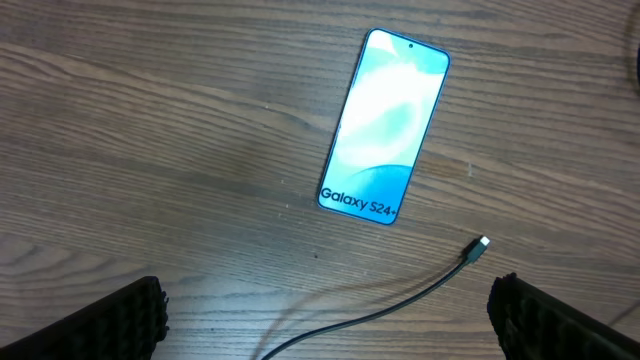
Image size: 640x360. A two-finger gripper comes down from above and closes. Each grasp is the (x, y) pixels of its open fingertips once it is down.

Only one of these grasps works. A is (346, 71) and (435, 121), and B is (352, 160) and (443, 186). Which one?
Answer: A

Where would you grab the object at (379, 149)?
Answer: [[331, 115], [426, 146]]

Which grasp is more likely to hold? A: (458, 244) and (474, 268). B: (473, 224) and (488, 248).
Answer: A

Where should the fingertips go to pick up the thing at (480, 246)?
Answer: [[428, 267], [443, 289]]

